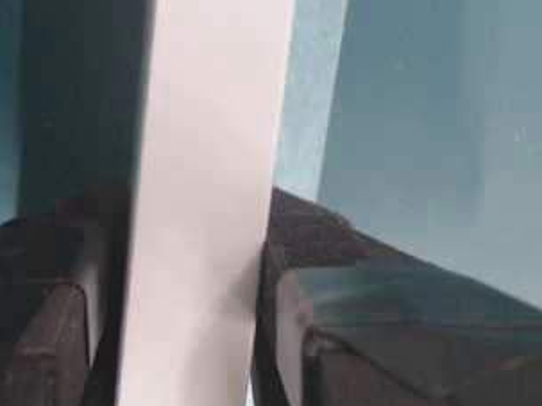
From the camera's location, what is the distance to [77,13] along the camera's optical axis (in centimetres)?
14.7

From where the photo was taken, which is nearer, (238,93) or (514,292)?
(238,93)

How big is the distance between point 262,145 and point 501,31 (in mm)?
51

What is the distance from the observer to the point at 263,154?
0.399 feet

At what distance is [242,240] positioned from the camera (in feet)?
0.408

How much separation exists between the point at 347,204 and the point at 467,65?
2.5 centimetres

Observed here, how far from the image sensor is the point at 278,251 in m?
0.121

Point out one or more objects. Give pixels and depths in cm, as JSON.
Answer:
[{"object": "board", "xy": [235, 9], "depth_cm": 11.6}]

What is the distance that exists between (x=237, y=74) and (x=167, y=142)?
0.034 ft

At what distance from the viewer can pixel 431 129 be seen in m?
0.160

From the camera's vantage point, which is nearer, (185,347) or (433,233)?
(185,347)

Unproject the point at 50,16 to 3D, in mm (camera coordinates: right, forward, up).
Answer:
(-29, 147, 24)

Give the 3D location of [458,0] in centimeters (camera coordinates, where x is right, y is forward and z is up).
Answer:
(2.5, 15.5, 2.7)

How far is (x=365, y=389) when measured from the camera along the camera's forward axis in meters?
0.078

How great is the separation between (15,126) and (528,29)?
7.1 centimetres

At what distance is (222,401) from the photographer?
13.0 centimetres

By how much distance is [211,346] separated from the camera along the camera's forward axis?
0.419ft
